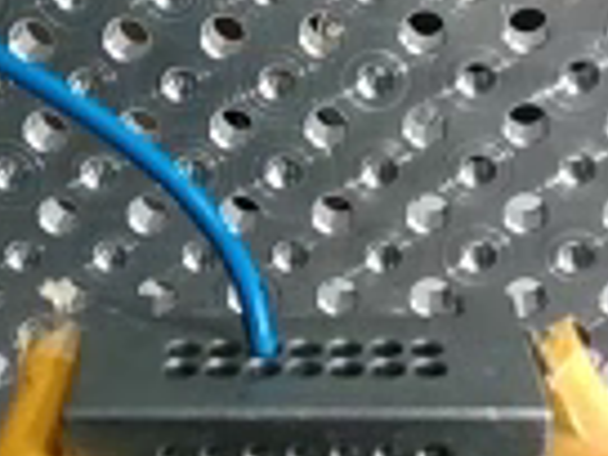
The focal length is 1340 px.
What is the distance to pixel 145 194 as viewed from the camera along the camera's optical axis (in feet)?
0.94

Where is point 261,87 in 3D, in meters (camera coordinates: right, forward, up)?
(-0.009, 0.273, 0.029)

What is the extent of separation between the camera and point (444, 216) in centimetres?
28.3

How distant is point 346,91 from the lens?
27.1cm

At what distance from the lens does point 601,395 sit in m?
0.12

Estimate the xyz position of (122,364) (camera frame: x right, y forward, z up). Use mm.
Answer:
(-16, 121, -12)

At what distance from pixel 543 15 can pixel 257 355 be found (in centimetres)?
15.7

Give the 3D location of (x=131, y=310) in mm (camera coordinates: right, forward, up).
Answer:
(-39, 301, -18)

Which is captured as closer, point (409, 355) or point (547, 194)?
point (409, 355)

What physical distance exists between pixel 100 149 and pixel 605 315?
0.11 meters

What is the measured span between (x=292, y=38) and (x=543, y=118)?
53 mm

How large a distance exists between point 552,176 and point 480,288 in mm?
30

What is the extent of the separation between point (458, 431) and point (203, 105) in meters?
0.17

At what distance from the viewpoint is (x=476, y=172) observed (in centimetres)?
27.8

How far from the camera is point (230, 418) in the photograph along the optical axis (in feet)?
0.37

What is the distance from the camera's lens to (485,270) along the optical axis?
28.6cm

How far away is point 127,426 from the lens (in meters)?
0.11

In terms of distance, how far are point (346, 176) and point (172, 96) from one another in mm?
40

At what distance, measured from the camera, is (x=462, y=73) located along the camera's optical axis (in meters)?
0.27

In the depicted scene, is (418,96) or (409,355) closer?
(409,355)
